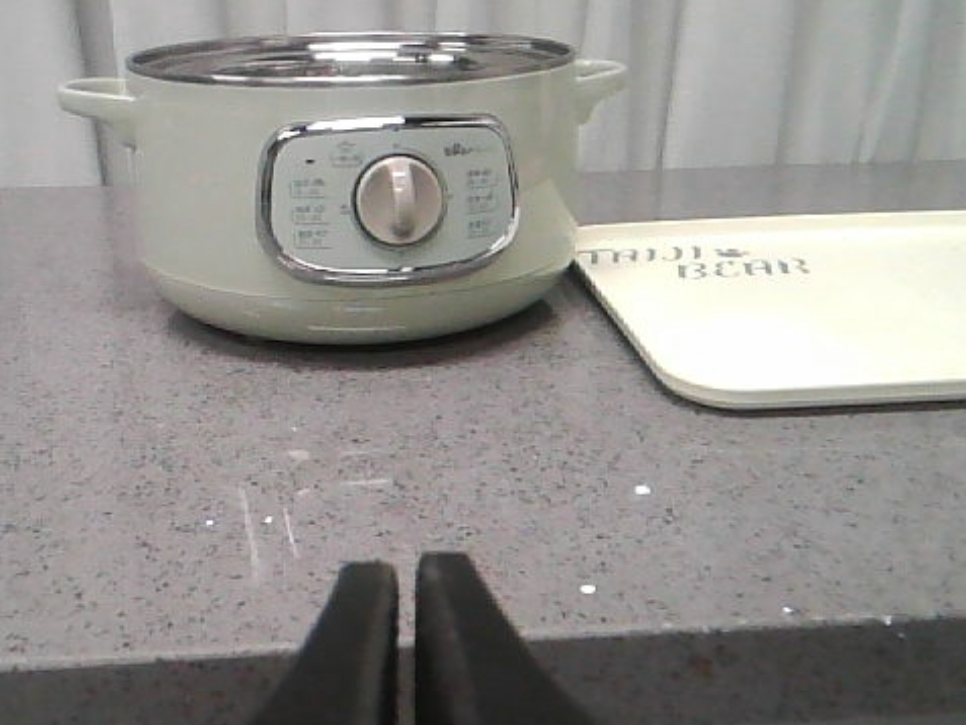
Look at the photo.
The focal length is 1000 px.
How much space is there between your fingertips and the cream pot?
Approx. 33.7 centimetres.
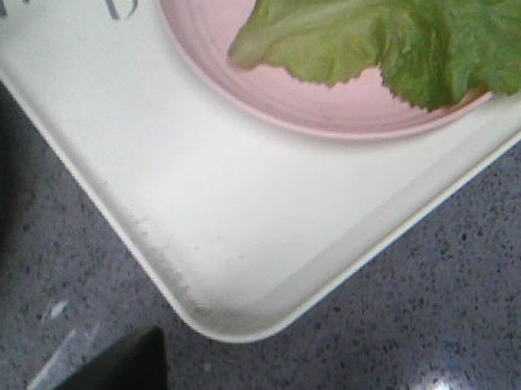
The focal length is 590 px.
How much space is there between your fingertips and the tray near <245, 216>?
Approx. 17.0 centimetres.
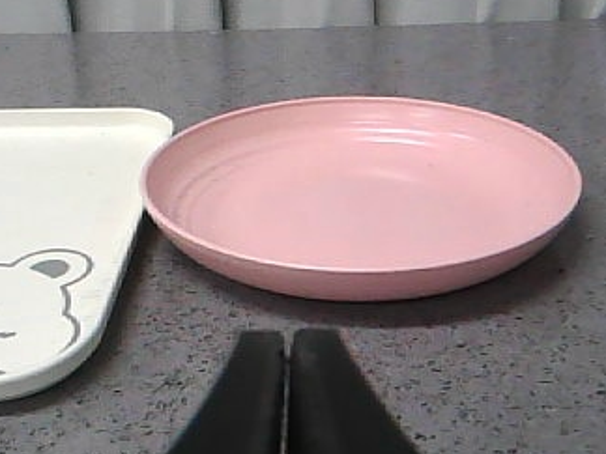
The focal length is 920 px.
How much space is there between your fingertips and the pink plate?
Approx. 32.9 centimetres.
